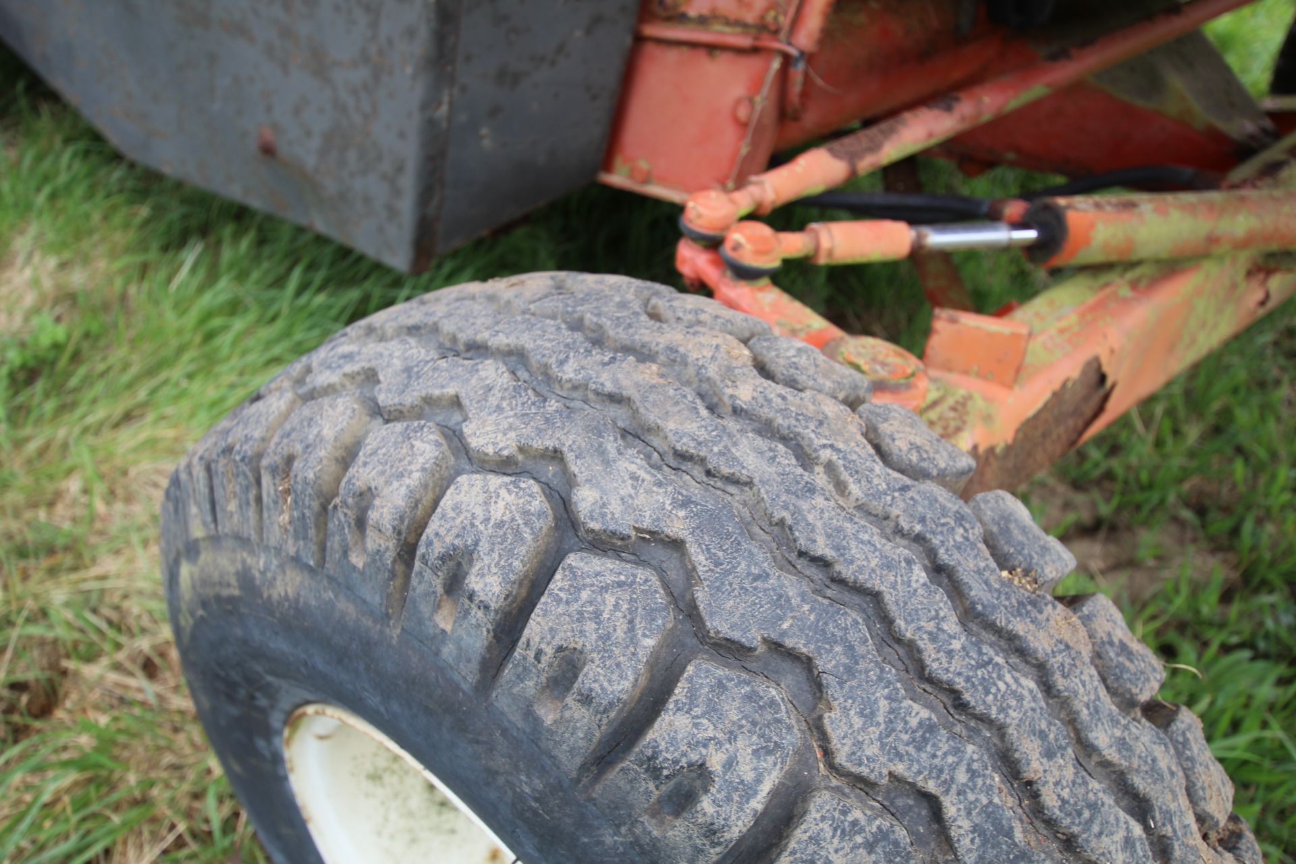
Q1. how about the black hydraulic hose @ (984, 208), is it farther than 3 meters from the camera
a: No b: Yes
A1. a

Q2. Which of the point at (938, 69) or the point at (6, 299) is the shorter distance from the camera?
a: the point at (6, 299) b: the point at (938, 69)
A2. b

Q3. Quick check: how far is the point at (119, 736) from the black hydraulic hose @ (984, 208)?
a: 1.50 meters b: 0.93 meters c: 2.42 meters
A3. b

